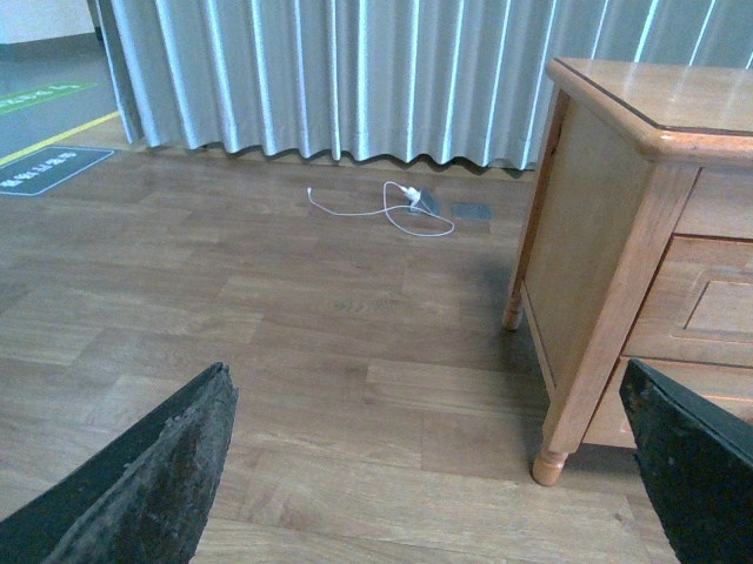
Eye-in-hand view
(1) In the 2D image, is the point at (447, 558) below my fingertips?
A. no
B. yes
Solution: B
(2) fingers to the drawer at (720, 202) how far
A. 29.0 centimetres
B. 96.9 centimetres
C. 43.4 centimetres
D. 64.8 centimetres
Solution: C
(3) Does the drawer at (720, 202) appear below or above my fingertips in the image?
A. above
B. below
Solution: A
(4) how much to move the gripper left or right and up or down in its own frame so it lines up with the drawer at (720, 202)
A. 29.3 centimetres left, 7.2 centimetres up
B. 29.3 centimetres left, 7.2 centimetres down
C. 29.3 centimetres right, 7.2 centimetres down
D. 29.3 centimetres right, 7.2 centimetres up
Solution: C
